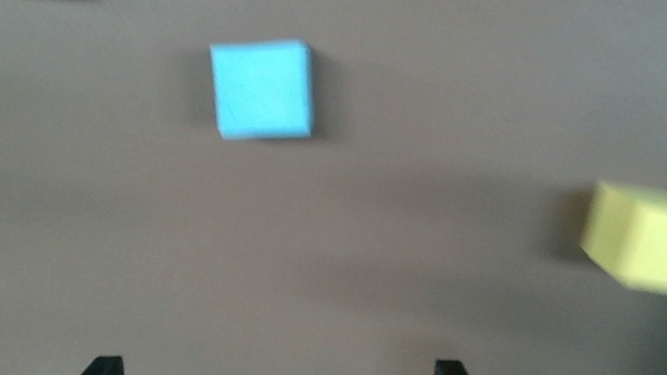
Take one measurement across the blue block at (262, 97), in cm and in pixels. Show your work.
Actual size ≈ 6.4 cm
Edges: (260, 42), (265, 138)
Apparent size = √((265 − 260)² + (138 − 42)²) = 96 px
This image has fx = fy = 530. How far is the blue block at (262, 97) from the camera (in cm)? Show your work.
Depth = focal length × actual size / apparent size = 530 × 6.4 / 96 = 35.3 cm
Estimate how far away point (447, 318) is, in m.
0.460
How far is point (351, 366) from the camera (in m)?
0.474
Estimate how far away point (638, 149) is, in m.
0.420
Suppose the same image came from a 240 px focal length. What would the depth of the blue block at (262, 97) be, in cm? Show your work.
Depth = focal length × actual size / apparent size = 240 × 6.4 / 96 = 16.0 cm
